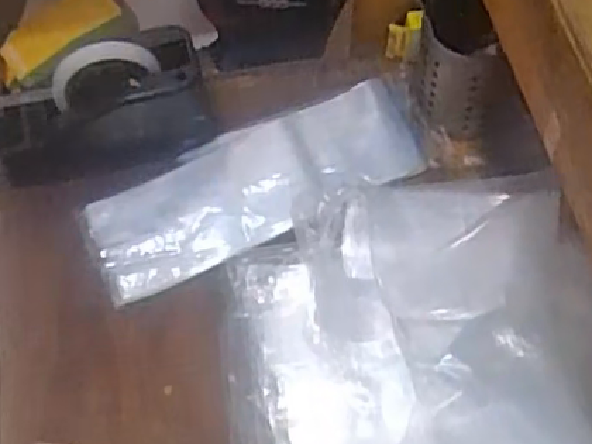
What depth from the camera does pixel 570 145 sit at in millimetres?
342

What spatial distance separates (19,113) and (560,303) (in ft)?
1.528

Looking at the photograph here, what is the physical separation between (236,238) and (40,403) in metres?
0.208

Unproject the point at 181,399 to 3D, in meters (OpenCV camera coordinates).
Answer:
(-0.092, 0.141, 0.658)

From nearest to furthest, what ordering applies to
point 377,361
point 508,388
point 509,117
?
point 508,388, point 377,361, point 509,117

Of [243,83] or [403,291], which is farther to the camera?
[243,83]

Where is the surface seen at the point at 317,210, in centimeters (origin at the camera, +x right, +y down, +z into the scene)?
(1.7, -0.9, 64.7)

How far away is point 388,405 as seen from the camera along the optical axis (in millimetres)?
611

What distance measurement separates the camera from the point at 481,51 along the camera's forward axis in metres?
0.671

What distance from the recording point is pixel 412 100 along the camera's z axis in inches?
30.24

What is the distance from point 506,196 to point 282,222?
0.188m

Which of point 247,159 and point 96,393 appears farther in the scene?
point 247,159

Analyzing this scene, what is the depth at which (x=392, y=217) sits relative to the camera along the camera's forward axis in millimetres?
669

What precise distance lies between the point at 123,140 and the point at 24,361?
212 mm

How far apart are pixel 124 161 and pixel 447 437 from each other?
1.212 ft

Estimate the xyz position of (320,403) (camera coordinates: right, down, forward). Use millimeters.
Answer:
(18, 138, 635)

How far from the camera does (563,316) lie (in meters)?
0.626

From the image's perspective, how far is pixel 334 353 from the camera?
639 mm

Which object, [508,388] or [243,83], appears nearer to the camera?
[508,388]

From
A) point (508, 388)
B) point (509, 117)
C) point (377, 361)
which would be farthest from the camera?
point (509, 117)

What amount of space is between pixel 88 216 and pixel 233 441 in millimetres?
232

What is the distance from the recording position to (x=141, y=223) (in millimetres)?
718

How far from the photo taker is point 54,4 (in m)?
1.366
